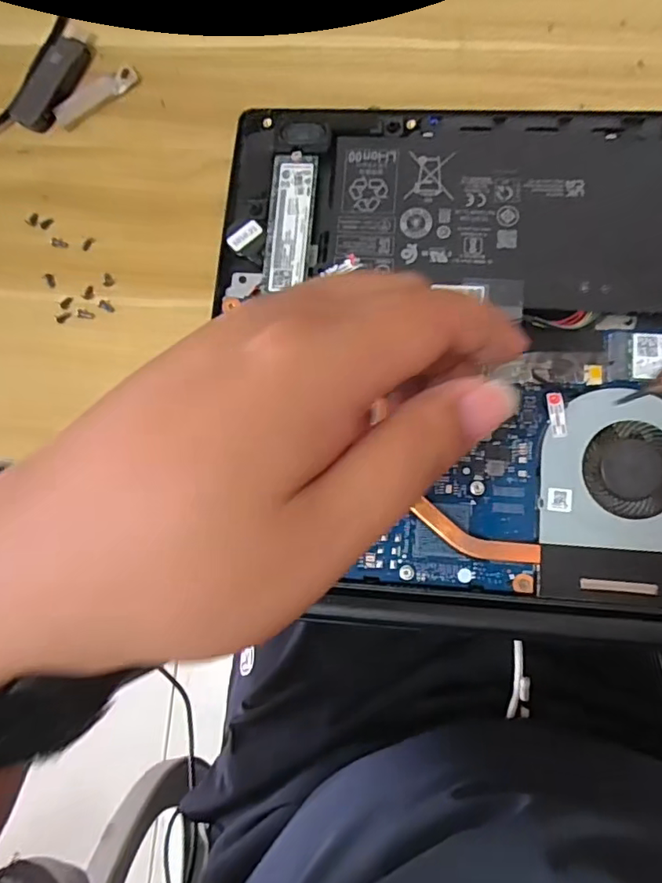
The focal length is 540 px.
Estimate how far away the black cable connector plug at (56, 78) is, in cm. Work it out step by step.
Endpoints: (78, 38), (23, 127)
True span ≈ 5.5 cm
Span in pixels = √((78 − 23)² + (127 − 38)²) = 105 px
Depth = focal length × true span ÷ span in pixels = 540 × 5.5 ÷ 105 = 28.3 cm
